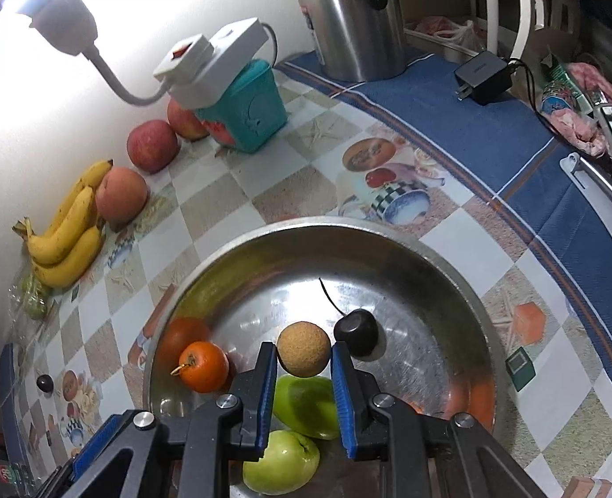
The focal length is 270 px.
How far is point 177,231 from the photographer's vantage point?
257mm

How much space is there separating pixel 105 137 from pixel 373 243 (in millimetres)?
419

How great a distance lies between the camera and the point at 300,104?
30.7cm

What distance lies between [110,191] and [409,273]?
0.33 m

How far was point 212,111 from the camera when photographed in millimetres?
228

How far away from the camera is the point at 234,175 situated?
0.27 m

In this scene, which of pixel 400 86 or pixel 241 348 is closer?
pixel 241 348

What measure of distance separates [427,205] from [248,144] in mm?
188

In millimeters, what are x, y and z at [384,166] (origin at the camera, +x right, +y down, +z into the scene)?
(69, -74, 225)

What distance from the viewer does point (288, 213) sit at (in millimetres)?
226

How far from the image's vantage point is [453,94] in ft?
0.85

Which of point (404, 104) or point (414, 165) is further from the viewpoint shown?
point (404, 104)

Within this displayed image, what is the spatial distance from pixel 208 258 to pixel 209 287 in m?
0.02

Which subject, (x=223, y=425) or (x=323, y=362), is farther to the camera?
(x=323, y=362)

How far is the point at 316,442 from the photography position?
0.14m

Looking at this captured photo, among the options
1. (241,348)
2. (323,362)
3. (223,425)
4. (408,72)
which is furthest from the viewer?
(408,72)

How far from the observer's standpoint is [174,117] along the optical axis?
0.30 metres

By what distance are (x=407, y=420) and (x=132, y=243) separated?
322mm

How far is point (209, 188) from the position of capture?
273mm

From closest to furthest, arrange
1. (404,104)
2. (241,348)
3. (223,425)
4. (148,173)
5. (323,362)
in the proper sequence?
1. (223,425)
2. (323,362)
3. (241,348)
4. (404,104)
5. (148,173)

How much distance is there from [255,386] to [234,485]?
134mm

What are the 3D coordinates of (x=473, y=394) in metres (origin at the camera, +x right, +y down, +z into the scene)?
(0.097, 0.079, 0.116)

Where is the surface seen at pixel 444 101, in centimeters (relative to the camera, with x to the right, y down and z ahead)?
(16.1, -17.8, 25.4)
